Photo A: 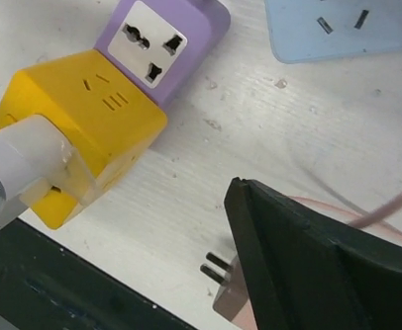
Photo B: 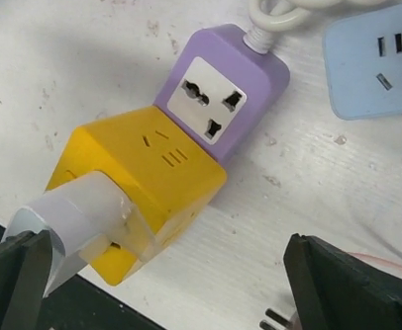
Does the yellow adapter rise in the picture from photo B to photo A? Yes.
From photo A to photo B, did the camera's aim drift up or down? Up.
